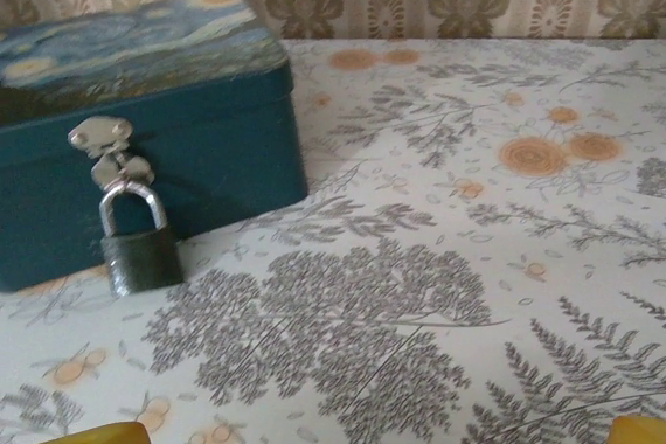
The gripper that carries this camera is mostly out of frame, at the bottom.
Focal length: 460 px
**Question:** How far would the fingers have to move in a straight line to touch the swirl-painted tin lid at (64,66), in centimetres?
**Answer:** 22.8cm.

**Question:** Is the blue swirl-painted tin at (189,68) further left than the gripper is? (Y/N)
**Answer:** Y.

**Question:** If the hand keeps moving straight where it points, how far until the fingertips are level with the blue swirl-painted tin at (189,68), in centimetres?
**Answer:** 15.2cm.

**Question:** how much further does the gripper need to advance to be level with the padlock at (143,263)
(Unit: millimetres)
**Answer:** 122mm.

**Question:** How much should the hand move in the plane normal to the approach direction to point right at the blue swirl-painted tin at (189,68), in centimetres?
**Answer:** 8.2cm left; 6.8cm up.

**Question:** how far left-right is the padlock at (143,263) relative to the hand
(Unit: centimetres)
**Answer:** 10.6cm left.

